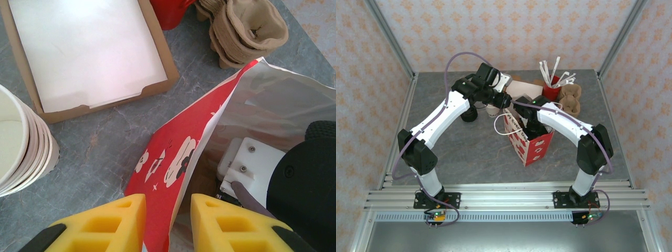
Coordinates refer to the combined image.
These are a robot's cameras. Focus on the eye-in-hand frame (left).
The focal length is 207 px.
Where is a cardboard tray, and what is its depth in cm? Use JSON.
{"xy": [160, 63], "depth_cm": 36.1}
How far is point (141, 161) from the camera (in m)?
0.29
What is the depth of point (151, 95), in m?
0.36
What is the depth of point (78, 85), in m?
0.32
